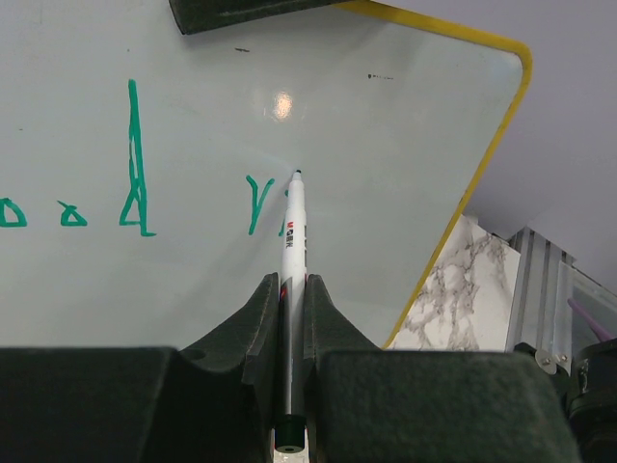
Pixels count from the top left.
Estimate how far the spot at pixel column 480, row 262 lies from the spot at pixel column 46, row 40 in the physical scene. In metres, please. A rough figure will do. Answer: 0.52 m
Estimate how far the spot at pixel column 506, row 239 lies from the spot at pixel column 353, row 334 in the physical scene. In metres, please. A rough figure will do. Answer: 0.61 m
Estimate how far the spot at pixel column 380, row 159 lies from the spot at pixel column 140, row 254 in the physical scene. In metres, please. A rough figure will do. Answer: 0.14 m
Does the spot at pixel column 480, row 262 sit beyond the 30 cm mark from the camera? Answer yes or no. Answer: yes
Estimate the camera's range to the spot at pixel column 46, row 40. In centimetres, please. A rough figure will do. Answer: 13 cm
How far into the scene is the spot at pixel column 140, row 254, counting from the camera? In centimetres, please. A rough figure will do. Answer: 19 cm
